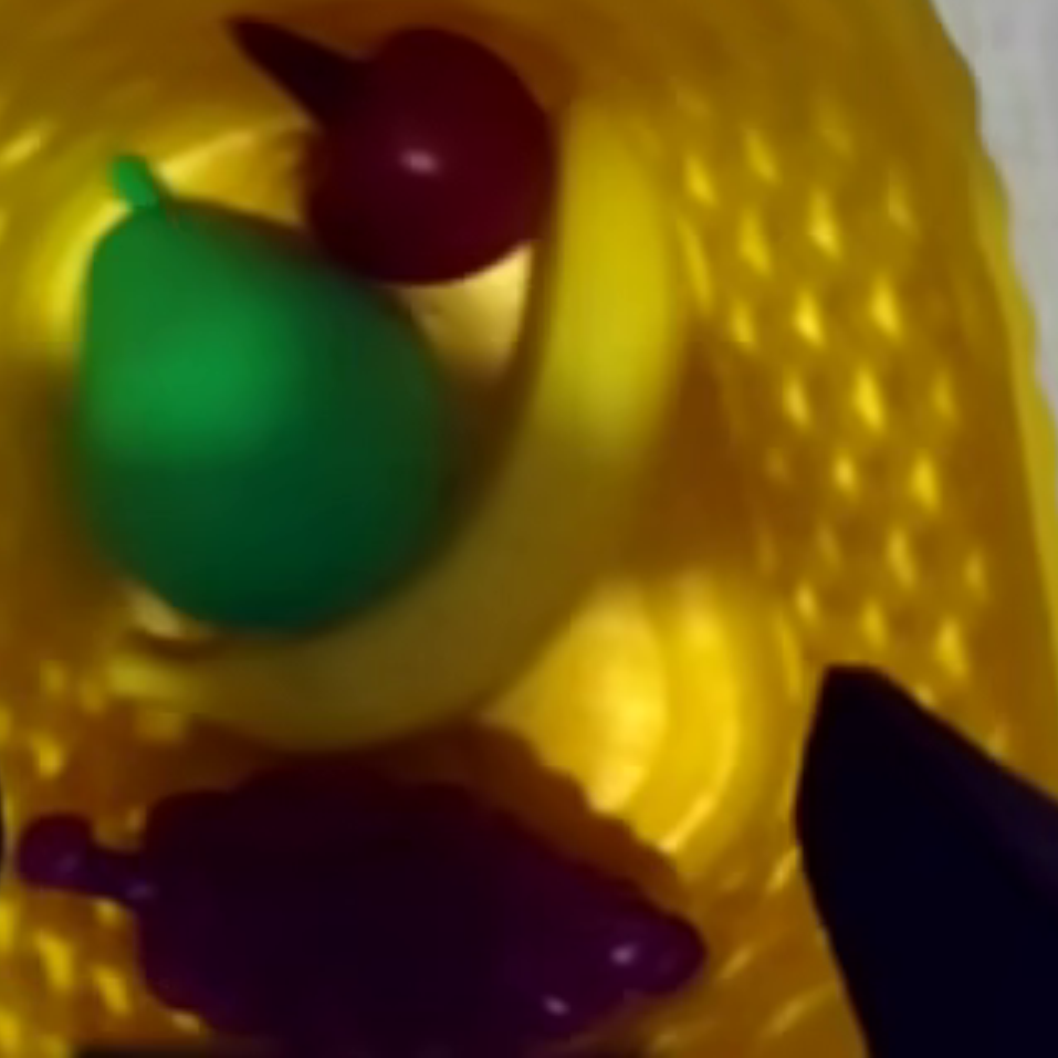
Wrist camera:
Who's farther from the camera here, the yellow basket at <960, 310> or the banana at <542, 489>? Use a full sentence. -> Of the yellow basket at <960, 310> and the banana at <542, 489>, the camera is farther from the banana.
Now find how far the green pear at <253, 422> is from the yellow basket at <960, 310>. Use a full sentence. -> The segment joining the yellow basket at <960, 310> and the green pear at <253, 422> has a length of 10.8 cm.
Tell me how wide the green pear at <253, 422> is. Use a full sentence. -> Measured across, the green pear at <253, 422> comes to 6.6 cm.
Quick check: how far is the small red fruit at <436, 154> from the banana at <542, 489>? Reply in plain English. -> Straight-line distance, the small red fruit at <436, 154> to the banana at <542, 489>: 6.3 cm.
